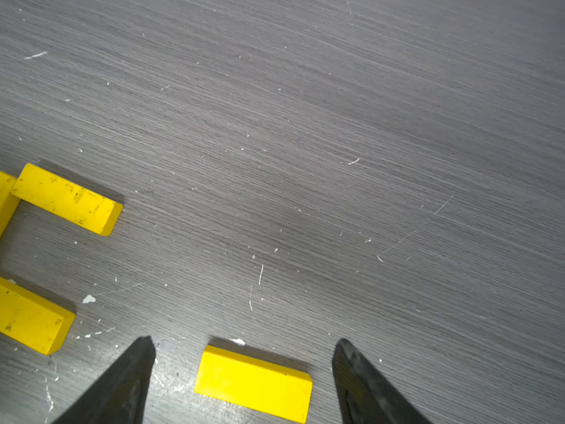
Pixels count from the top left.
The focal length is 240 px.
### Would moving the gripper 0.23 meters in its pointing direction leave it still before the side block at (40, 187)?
no

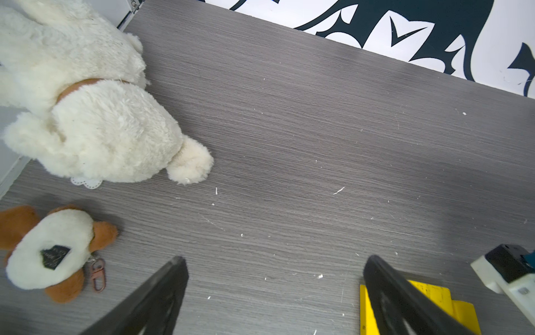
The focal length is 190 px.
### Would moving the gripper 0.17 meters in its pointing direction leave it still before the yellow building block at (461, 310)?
no

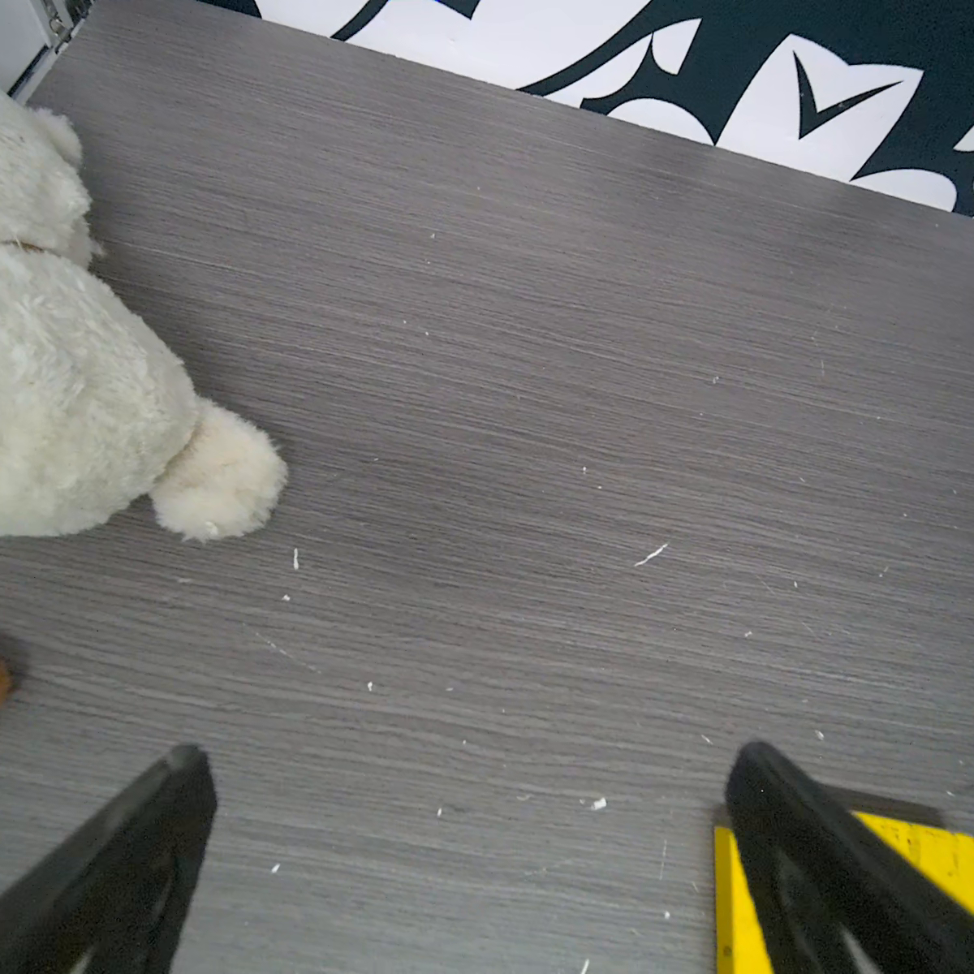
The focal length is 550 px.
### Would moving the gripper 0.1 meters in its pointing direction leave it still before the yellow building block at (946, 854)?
no

